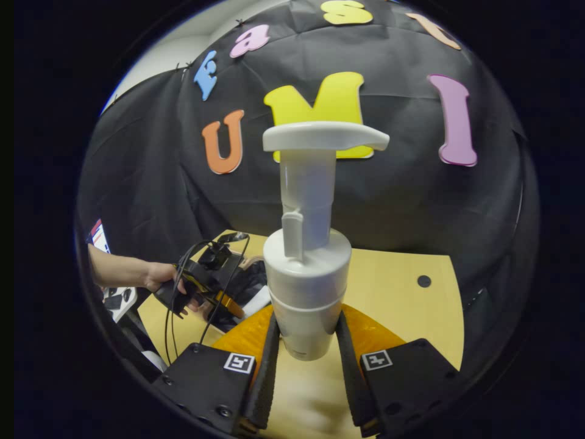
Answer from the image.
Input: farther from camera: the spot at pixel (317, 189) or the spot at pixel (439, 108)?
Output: spot at pixel (439, 108)
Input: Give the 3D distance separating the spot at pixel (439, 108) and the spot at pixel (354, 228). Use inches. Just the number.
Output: 22.4
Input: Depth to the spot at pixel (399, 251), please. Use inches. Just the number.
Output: 26.6
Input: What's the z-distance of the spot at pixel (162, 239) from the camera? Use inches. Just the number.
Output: 35.6
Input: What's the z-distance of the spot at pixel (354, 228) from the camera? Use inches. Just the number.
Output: 28.0
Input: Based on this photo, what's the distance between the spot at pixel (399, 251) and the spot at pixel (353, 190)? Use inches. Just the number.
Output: 12.6
